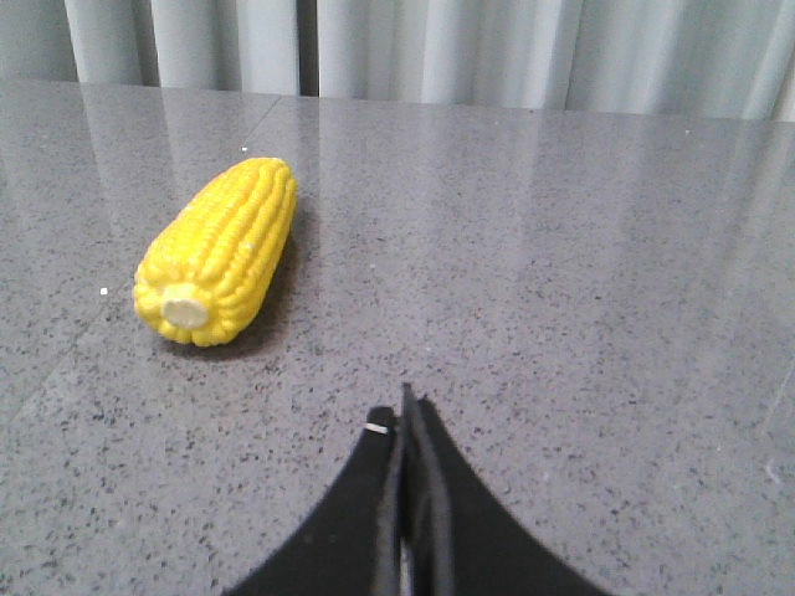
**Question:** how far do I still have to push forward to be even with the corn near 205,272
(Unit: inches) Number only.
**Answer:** 4.8

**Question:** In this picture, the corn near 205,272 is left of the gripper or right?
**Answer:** left

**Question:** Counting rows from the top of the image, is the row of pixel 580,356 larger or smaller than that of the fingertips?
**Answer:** smaller

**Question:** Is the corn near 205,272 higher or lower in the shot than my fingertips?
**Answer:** higher

